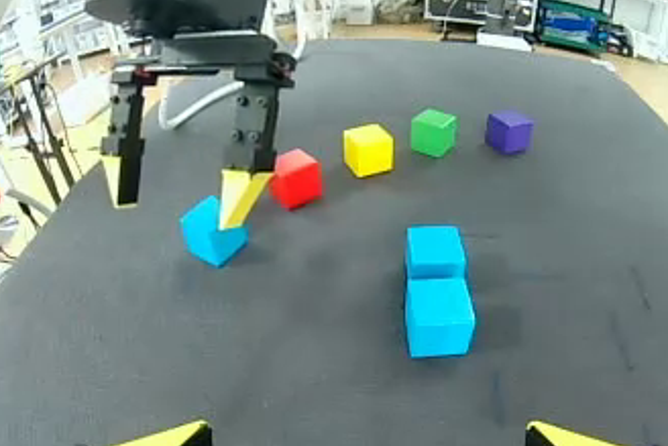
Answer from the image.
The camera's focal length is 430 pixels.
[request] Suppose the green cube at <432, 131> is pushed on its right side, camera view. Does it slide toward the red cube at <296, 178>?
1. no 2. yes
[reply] 2. yes
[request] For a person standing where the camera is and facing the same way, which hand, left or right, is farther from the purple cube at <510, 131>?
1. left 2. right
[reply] 1. left
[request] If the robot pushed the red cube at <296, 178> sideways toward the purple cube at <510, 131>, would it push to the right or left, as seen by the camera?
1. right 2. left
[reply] 1. right
